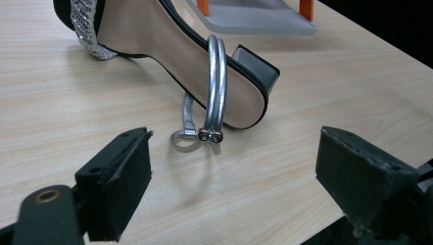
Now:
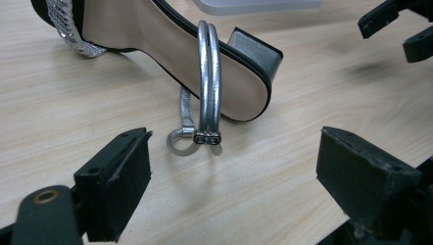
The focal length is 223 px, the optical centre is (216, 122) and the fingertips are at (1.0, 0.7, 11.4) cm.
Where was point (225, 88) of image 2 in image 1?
[228, 95]
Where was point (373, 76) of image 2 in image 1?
[358, 100]
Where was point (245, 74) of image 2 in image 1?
[246, 85]
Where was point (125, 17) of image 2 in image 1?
[140, 26]
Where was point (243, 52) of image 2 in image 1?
[245, 66]
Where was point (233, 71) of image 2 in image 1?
[235, 82]
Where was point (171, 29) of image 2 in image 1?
[182, 40]
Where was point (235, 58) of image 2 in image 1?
[238, 70]
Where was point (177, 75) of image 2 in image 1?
[183, 81]
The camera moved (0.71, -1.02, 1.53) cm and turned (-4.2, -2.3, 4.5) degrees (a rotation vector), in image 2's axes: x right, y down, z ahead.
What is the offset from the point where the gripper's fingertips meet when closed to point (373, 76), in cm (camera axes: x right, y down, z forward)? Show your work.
Same point in image 1: (358, 100)
Lens distortion: small
Corrected for the turn = (358, 100) rotated by (4.2, 2.3, -4.5) degrees = (370, 71)
Disparity in y = 71 − 76 = -5 px, too small to triangulate
Estimated depth ≈ 28.7 cm
Right of the camera ≈ 20.4 cm
Down from the camera ≈ -6.1 cm
From the fingertips = (right, down, depth) − fingertips = (20.4, -6.1, 28.7) − (1.0, 0.7, 11.4) = (19.4, -6.8, 17.3) cm
Between the fingers? no
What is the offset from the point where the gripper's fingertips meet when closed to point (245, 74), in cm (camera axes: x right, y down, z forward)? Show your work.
Same point in image 1: (246, 85)
Lens distortion: small
Corrected for the turn = (246, 85) rotated by (4.2, 2.3, -4.5) degrees = (252, 65)
Disparity in y = 65 − 74 = -9 px, too small to triangulate
Estimated depth ≈ 15.7 cm
Right of the camera = (x − centre x) × depth ÷ focal length = (245 − 216) × 15.7 ÷ 223 = 2.0 cm
Down from the camera = (y − centre y) × depth ÷ focal length = (74 − 122) × 15.7 ÷ 223 = -3.4 cm
From the fingertips = (right, down, depth) − fingertips = (2.0, -3.4, 15.7) − (1.0, 0.7, 11.4) = (1.0, -4.1, 4.3) cm
Between the fingers? no
